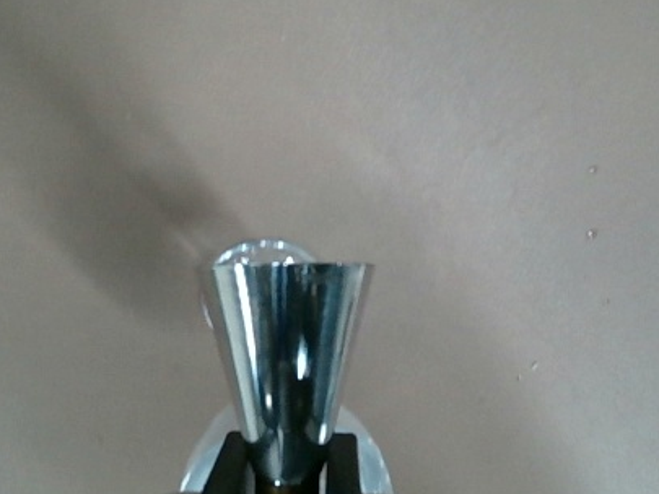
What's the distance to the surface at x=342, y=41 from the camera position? 0.292 m.
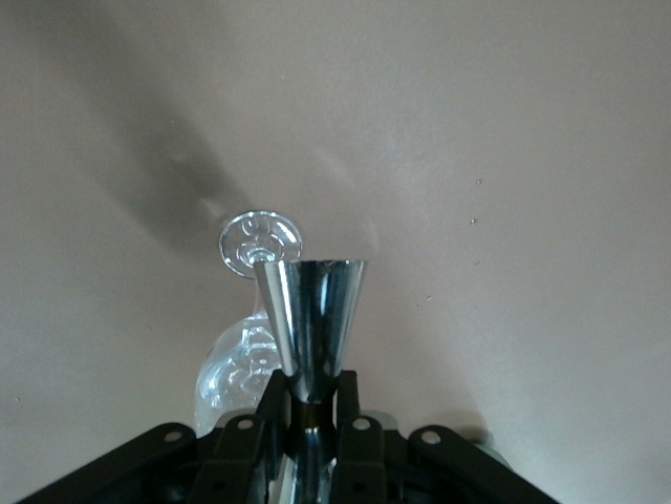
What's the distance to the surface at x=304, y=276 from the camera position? 0.125 m.
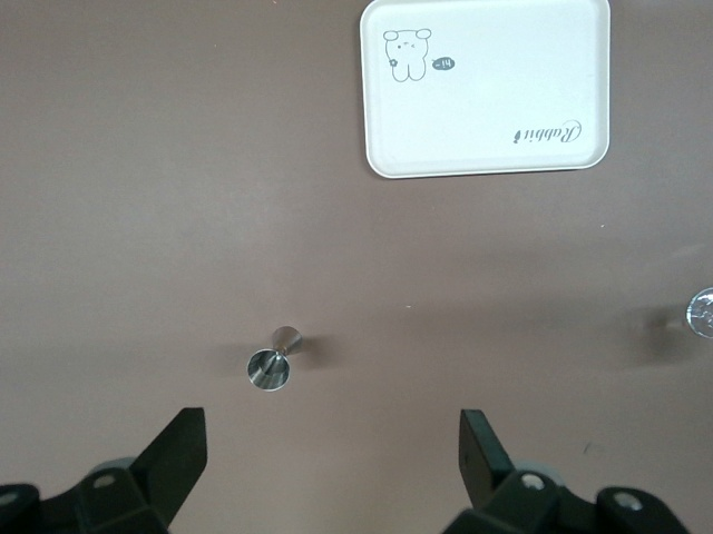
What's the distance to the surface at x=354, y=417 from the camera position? 0.595 m.
